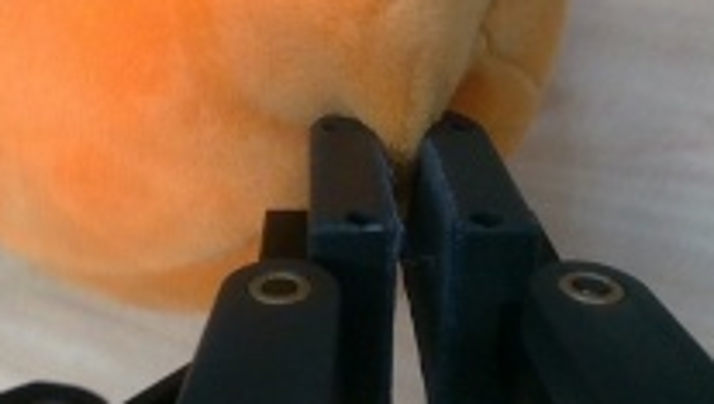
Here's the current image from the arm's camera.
depth reading for the surface at column 698, row 81: 16.9 centimeters
sensor-to-surface at column 236, row 360 distance: 6.3 centimeters
the surface at column 177, row 322 observed depth: 18.2 centimeters
the surface at column 463, row 329 depth from viewpoint: 7.9 centimeters
